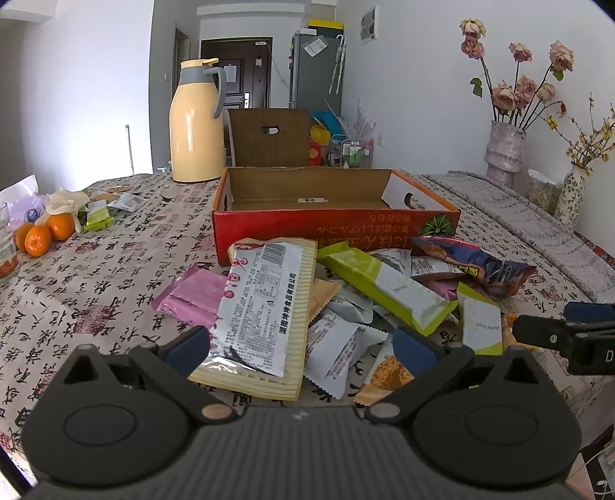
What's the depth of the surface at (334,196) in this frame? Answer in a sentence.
The surface at (334,196) sits 55.3 cm from the camera.
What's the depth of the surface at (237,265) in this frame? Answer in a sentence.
The surface at (237,265) sits 24.4 cm from the camera.
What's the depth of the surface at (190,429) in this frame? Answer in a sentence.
The surface at (190,429) sits 5.1 cm from the camera.
